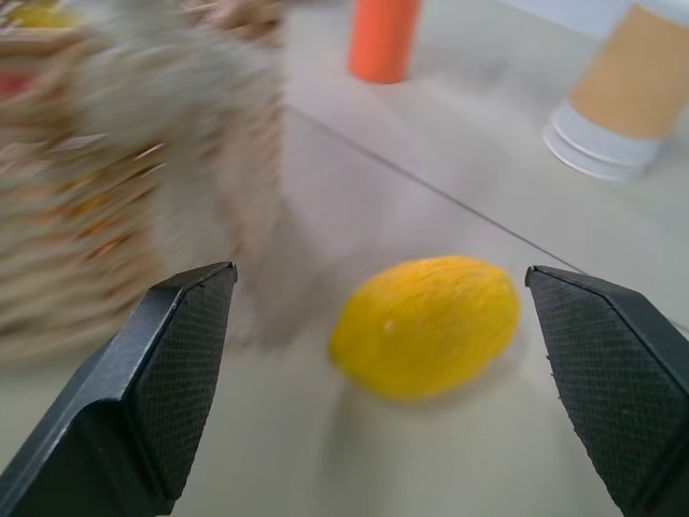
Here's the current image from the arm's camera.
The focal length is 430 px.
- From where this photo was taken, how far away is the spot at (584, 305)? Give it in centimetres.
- The camera is 7.9cm from the spot at (584, 305).
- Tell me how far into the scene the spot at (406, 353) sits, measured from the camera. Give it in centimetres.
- I'd say 14.5cm.
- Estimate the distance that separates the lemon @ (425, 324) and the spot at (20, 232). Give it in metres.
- About 0.117m apart.
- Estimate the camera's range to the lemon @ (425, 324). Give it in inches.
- I'd say 5.6in.
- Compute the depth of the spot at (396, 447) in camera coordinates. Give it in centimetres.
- Looks like 14.6cm.
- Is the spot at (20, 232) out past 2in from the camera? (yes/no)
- yes
